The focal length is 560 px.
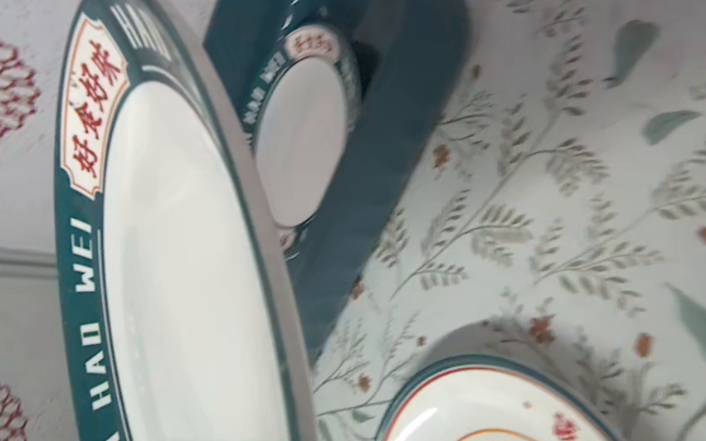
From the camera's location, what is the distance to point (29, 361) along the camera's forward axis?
849mm

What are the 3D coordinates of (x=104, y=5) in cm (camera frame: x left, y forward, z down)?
(6.5, 13.6, -5.2)

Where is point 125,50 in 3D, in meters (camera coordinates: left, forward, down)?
(0.060, 0.139, -0.042)

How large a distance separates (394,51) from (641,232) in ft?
0.46

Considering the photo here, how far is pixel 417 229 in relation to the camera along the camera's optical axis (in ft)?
1.18

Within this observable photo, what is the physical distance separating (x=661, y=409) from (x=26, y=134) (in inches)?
25.81

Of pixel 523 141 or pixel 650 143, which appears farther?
pixel 523 141

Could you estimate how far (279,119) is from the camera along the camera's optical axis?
47.3 cm

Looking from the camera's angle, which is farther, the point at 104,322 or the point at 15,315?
the point at 15,315

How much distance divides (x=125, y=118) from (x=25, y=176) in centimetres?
64.3

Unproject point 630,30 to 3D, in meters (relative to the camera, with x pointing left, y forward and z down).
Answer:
(-0.130, 0.268, -0.085)

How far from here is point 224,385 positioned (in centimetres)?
13.6

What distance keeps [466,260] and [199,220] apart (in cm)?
22.2

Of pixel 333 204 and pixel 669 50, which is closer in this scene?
pixel 669 50

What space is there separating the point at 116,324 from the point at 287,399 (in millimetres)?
142

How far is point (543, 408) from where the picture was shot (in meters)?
0.27

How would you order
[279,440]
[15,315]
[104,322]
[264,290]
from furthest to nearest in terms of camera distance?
[15,315] > [104,322] > [279,440] > [264,290]

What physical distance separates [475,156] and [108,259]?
0.21 meters

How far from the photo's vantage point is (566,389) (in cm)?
25.6

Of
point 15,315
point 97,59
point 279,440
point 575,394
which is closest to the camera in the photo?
point 279,440

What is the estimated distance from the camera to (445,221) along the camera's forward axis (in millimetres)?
343

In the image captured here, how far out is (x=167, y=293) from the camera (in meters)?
0.16

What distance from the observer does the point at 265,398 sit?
11.8cm
